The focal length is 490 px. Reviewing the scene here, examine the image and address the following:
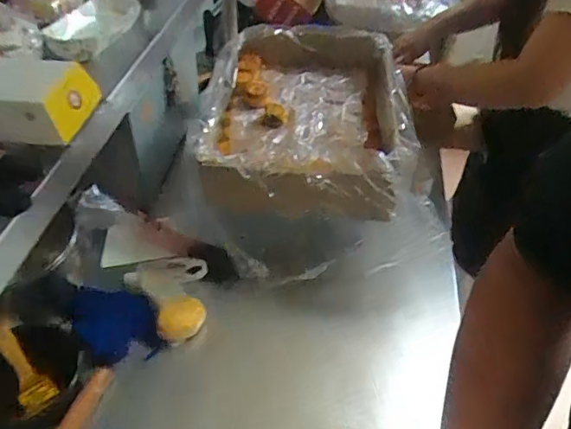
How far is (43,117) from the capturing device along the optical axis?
1.495 feet

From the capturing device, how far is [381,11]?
144.1 centimetres

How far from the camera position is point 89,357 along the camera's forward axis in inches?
26.06

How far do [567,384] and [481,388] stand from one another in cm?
7.2

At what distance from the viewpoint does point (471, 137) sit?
110.9 centimetres

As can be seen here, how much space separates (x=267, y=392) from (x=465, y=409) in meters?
0.594

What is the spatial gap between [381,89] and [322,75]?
5.05 inches

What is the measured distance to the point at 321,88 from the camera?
93.9cm

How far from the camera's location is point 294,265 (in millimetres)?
773

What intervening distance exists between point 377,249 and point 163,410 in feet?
1.709

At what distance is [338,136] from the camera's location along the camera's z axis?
2.692 feet

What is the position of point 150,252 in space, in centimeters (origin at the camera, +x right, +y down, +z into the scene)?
(-22.2, 6.2, 80.7)

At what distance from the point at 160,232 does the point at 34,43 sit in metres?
0.326

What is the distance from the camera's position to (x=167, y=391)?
0.911 m

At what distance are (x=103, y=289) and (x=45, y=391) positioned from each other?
0.552ft

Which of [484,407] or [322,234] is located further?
[322,234]

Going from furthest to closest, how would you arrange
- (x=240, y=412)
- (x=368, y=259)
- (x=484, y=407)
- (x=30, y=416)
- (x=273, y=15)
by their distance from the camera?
(x=273, y=15) → (x=240, y=412) → (x=368, y=259) → (x=30, y=416) → (x=484, y=407)

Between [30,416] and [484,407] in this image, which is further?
[30,416]

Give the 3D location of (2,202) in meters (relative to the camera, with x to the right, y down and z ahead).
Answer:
(-0.253, -0.010, 0.436)

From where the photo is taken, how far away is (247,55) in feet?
3.153

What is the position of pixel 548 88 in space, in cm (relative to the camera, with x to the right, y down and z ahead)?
(40.2, -19.3, 74.7)

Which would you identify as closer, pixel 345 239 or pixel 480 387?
pixel 480 387

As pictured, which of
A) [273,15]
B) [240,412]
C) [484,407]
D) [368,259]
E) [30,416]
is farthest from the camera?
[273,15]
